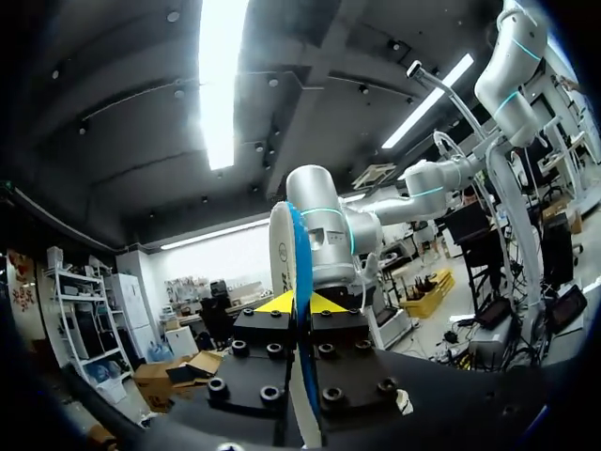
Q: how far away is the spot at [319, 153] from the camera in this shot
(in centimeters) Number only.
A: 442.5
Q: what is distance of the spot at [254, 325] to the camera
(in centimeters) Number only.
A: 7.9
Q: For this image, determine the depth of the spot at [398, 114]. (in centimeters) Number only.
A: 369.7
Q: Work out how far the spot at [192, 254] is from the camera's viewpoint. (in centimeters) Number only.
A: 436.4
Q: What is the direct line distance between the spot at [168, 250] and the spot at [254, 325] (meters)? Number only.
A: 5.361
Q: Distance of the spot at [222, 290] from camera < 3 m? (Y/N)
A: N
